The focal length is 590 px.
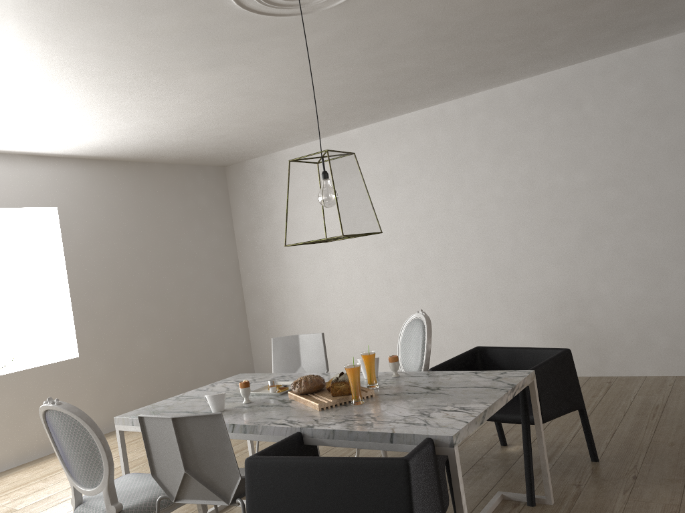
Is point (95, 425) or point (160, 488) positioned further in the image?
point (160, 488)

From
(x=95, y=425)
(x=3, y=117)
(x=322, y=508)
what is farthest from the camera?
(x=3, y=117)

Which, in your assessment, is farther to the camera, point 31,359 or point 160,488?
point 31,359

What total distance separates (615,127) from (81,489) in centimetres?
408

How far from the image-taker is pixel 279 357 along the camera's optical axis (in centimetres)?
379

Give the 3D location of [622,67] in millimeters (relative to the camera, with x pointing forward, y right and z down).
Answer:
(4281, 2020, -1364)

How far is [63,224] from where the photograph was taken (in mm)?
4962

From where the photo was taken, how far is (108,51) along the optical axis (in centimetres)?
295

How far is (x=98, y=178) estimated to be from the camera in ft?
17.3

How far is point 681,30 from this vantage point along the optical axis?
4.00 metres

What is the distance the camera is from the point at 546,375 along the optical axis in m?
2.72

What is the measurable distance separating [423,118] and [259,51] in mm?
2255

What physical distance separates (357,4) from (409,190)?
8.61ft

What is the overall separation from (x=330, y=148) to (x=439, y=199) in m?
1.26

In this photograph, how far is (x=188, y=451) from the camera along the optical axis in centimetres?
201

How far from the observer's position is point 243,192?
646 centimetres

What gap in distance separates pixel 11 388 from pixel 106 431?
915 millimetres

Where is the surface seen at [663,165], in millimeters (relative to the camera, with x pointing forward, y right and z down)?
(4185, 2263, -644)

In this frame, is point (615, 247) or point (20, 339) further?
point (20, 339)

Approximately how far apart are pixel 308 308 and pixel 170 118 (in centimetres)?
250

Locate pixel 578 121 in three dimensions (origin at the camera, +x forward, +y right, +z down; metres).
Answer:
(4.48, 1.78, -1.02)

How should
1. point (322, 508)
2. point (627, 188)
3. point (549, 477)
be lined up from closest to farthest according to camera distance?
point (322, 508) → point (549, 477) → point (627, 188)

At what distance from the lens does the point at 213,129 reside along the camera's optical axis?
4.82 meters
